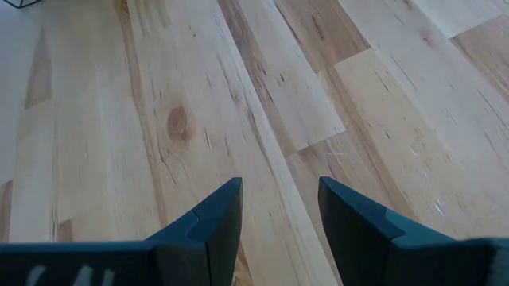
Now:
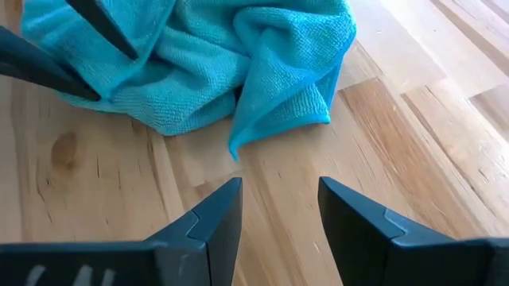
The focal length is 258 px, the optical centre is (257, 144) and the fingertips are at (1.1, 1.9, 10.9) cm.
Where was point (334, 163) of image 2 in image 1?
[452, 118]
